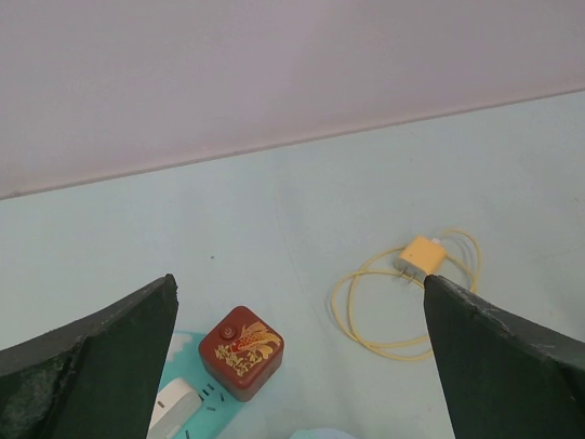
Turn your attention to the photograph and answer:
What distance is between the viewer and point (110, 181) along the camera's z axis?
2.176 feet

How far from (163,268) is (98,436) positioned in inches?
17.81

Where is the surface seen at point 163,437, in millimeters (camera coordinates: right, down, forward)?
(-106, 179, 341)

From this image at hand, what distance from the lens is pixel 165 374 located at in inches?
15.25

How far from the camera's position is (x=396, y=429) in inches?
14.78

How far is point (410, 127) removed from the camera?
0.699 m

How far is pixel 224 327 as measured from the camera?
35.7 centimetres

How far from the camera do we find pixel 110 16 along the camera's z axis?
0.531 m

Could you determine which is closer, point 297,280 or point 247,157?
point 297,280

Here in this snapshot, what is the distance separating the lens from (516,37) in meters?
0.659

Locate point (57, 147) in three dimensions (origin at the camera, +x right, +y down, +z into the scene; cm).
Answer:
(-34.8, -10.7, 63.8)

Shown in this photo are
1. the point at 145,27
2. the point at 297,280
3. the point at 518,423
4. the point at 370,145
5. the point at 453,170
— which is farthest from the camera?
the point at 370,145

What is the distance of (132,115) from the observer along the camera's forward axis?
0.625 meters

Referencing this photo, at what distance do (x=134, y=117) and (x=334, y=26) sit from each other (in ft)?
1.034

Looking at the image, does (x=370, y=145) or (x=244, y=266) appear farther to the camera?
(x=370, y=145)

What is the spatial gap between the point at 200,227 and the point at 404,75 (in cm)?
39.6

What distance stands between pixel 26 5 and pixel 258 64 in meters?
0.283

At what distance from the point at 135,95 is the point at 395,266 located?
428mm

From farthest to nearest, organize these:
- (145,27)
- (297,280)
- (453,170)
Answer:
(453,170) > (145,27) > (297,280)

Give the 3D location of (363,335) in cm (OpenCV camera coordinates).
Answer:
(7.6, 12.4, 44.3)

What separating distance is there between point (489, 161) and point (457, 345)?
22.81 inches

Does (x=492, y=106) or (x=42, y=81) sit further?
(x=492, y=106)

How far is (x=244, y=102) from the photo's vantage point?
0.646 meters
